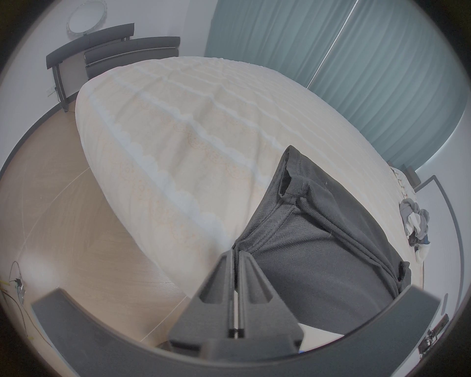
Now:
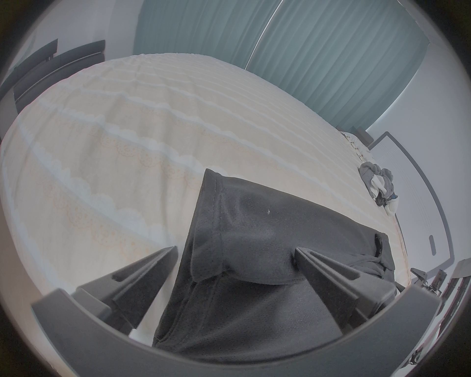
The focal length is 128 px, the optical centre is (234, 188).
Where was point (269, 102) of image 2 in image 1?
[328, 121]
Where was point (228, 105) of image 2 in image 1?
[297, 115]
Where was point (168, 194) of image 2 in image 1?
[263, 151]
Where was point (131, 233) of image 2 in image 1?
[238, 161]
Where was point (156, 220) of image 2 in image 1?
[255, 161]
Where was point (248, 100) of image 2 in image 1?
[311, 115]
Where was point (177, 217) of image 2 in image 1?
[267, 164]
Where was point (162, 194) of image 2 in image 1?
[259, 150]
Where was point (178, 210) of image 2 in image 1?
[268, 161]
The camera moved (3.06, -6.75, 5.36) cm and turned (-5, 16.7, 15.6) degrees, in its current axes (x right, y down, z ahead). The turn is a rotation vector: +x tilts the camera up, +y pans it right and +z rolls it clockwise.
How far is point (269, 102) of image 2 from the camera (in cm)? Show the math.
In image 1: (328, 121)
Lens distortion: too large to triangulate
Depth by eye ≈ 38.9 cm
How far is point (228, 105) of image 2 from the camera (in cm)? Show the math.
In image 1: (297, 115)
Lens distortion: too large to triangulate
Depth by eye ≈ 23.8 cm
